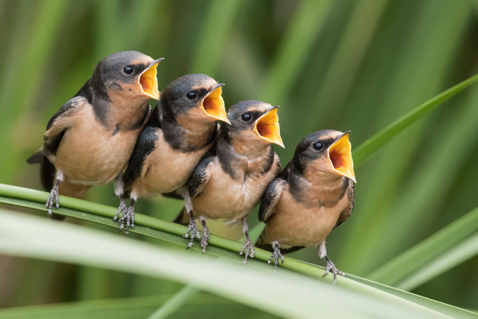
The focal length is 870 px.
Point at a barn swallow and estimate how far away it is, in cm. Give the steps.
Location: (97, 127)
Edge pixels: (46, 204), (146, 55)
Size in the image = sqrt((146 - 46)^2 + (204 - 55)^2) = 179 px
True size: about 9.0 cm
Depth = focal length * true size / size in the image = 870 * 9.0 / 179 = 43.7 cm
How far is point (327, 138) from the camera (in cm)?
41.7
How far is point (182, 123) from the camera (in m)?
0.428
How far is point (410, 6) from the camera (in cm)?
53.0
